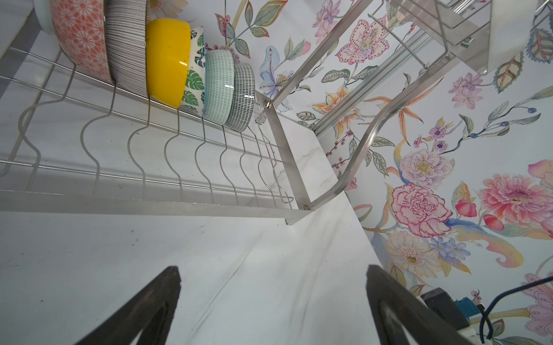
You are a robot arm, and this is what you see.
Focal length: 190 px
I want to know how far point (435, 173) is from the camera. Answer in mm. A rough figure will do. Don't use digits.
five hundred fifty-seven millimetres

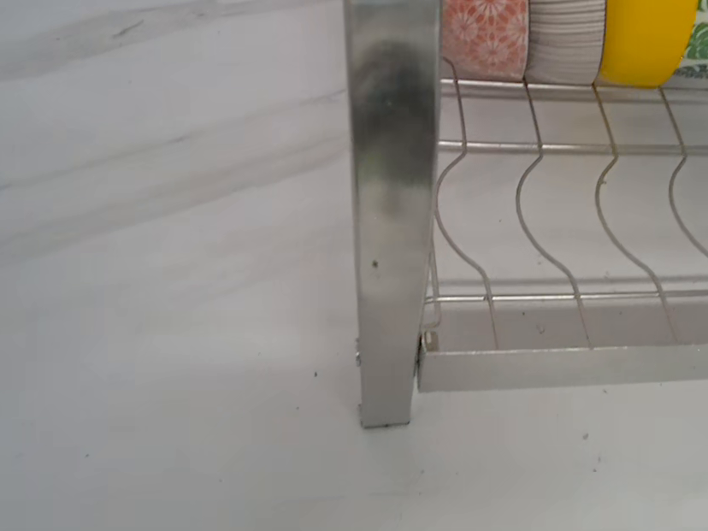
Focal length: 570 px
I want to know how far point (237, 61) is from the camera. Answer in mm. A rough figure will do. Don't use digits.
three hundred sixty-six millimetres

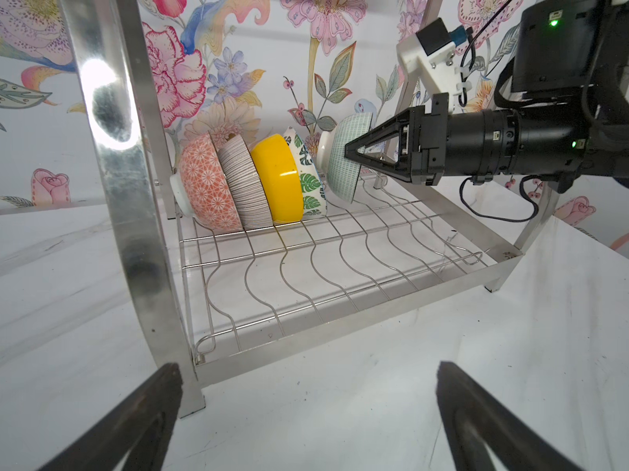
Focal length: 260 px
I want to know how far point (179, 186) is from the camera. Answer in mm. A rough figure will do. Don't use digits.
two hundred eighty millimetres

